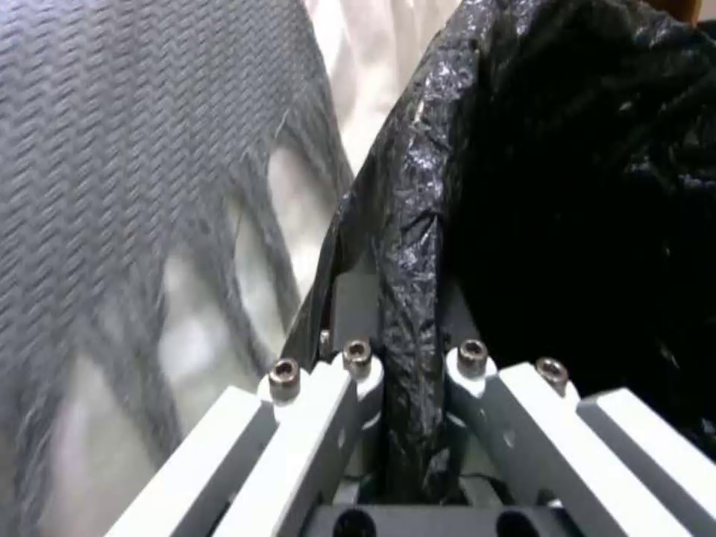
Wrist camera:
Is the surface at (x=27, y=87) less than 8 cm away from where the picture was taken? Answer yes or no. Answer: no
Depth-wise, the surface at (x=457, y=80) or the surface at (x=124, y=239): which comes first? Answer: surface at (x=457, y=80)
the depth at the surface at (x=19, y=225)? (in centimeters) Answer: 15.1
